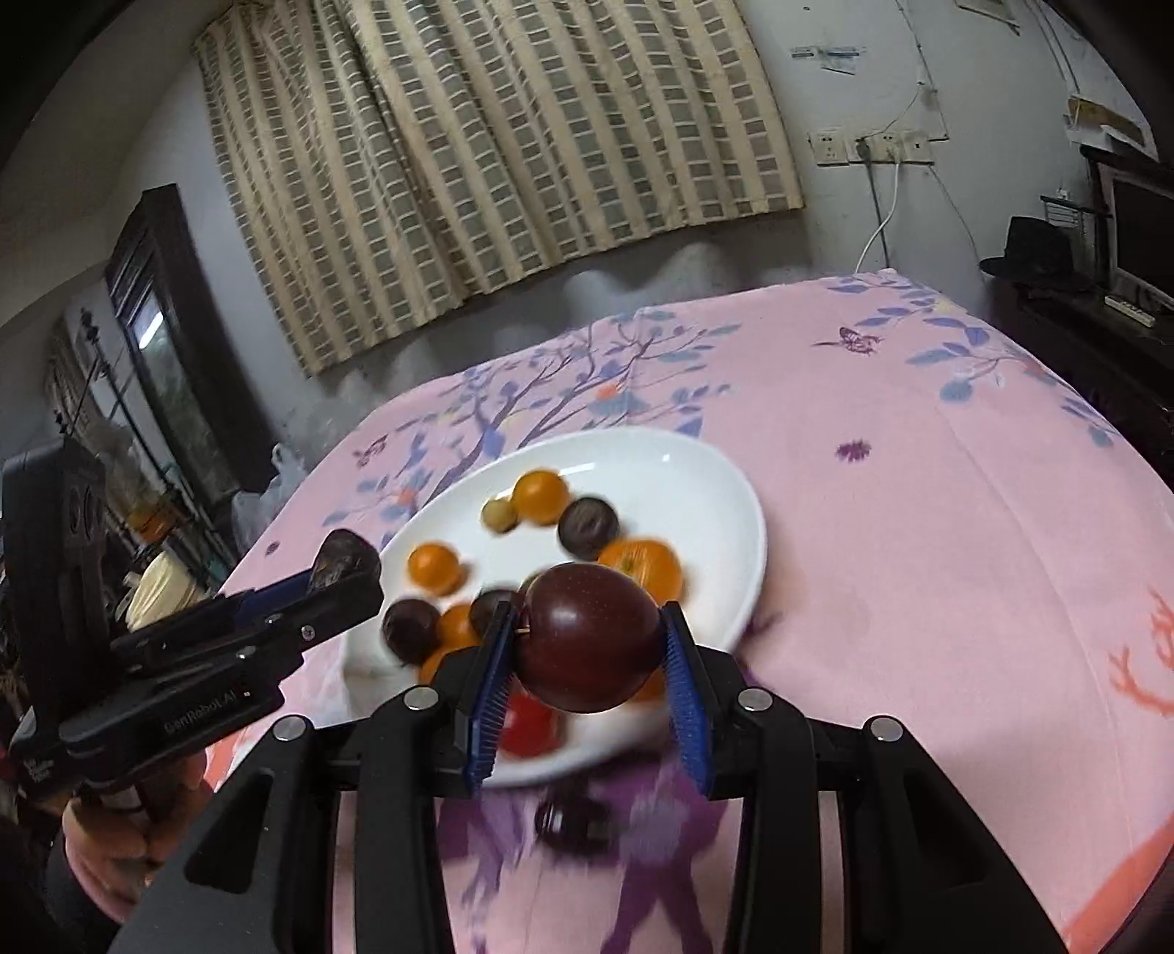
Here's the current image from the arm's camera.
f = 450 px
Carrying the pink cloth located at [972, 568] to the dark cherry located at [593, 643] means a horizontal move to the left in the frame.
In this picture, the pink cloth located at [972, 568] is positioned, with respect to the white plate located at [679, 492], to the right.
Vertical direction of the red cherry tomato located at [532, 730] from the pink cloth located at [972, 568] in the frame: down
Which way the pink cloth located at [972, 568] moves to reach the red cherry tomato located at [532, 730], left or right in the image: left.
